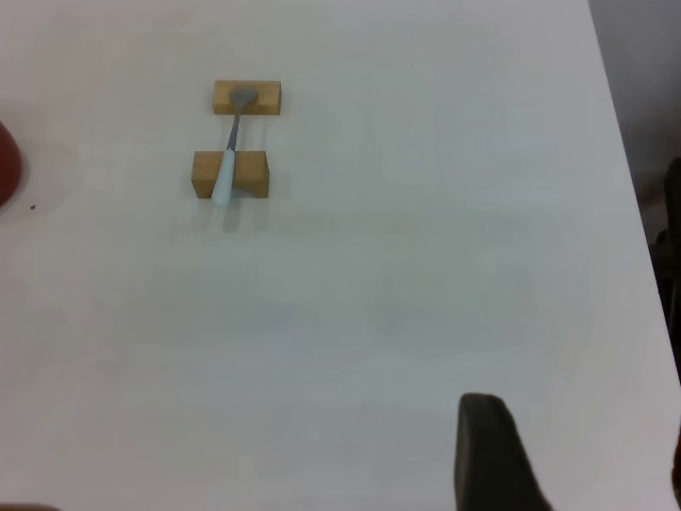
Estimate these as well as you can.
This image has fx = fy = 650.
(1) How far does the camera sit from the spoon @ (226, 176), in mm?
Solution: 525 millimetres.
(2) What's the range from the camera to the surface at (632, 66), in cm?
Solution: 94.8 centimetres.
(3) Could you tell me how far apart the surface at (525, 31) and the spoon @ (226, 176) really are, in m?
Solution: 0.352 metres.
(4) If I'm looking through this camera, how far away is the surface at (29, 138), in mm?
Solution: 592 millimetres.
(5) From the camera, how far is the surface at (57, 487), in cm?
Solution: 44.7 centimetres.
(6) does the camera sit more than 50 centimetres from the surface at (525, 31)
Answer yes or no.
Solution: Yes.
